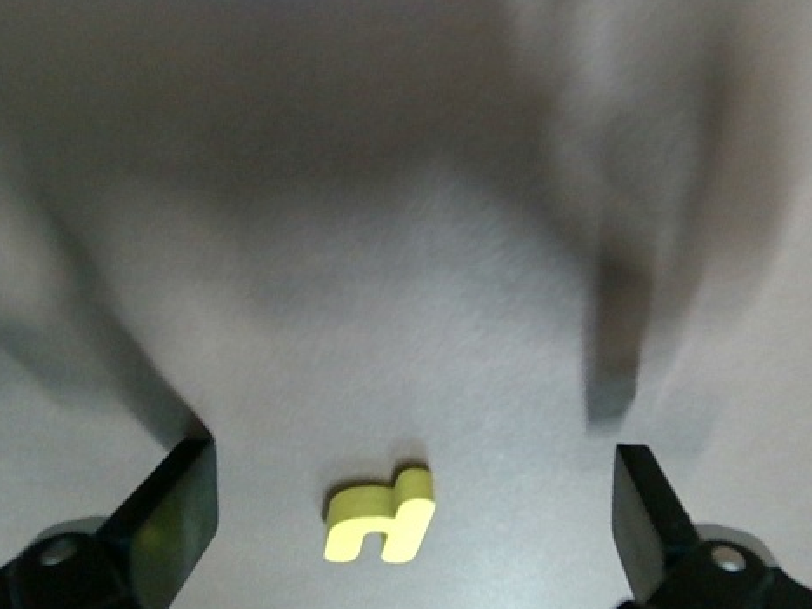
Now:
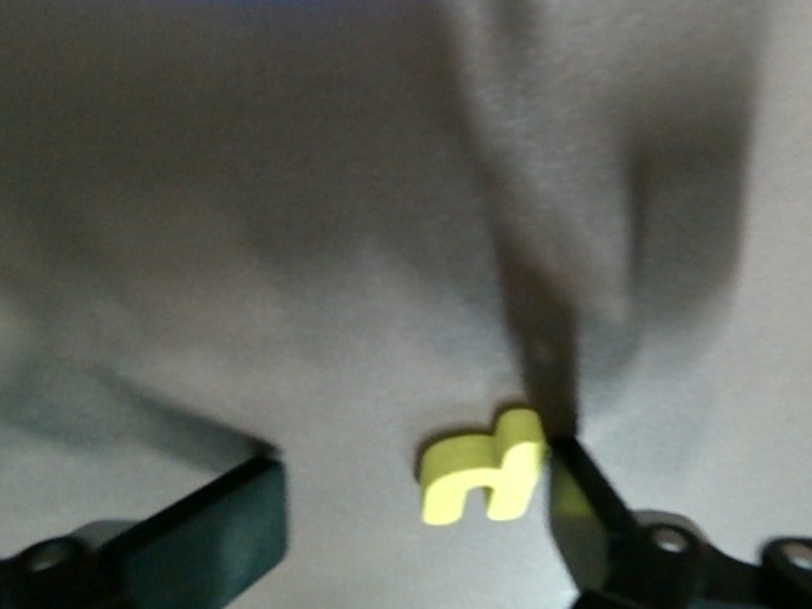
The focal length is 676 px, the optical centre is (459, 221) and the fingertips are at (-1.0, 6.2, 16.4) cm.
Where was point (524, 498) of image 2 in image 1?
[414, 546]
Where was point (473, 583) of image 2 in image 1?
out of view
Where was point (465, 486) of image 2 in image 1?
[363, 530]
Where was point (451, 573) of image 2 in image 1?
[346, 602]
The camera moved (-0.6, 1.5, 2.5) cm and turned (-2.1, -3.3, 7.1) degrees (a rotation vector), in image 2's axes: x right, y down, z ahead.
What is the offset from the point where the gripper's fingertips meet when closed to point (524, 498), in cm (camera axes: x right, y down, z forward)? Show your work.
In image 1: (414, 546)
Lens distortion: small
Without the rotation = (414, 546) rotated by (2.1, 3.3, -7.1) degrees = (492, 517)
Disparity in x = 492 − 524 = -32 px
Pixels from centre = 492 − 459 = 33 px
Depth = (focal length × move right − pixels from centre × move ahead) ÷ disparity = (676 × (-0.6) − 33 × 2.5) ÷ (-32) = (-405.6 − 82.5) ÷ (-32) = -488.1 ÷ (-32) = 15.3 cm
Right of the camera = (x − centre x) × depth ÷ focal length = (524 − 459) × 15.3 ÷ 676 = 1.5 cm
Down from the camera = (y − centre y) × depth ÷ focal length = (498 − 221) × 15.3 ÷ 676 = 6.3 cm
From the fingertips = (right, down, depth) − fingertips = (1.5, 6.3, 15.3) − (-1.0, 6.2, 16.4) = (2.5, 0.1, -1.1) cm
Between the fingers? maybe
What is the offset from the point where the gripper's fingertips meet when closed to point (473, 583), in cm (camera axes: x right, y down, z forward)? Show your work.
In image 1: out of view, so can't triangulate
Estimated depth ≈ 19.6 cm
Right of the camera = (x − centre x) × depth ÷ focal length = (473 − 459) × 19.6 ÷ 676 = 0.4 cm
Down from the camera = (y − centre y) × depth ÷ focal length = (583 − 221) × 19.6 ÷ 676 = 10.5 cm
From the fingertips = (right, down, depth) − fingertips = (0.4, 10.5, 19.6) − (-1.0, 6.2, 16.4) = (1.4, 4.3, 3.2) cm
Between the fingers? no
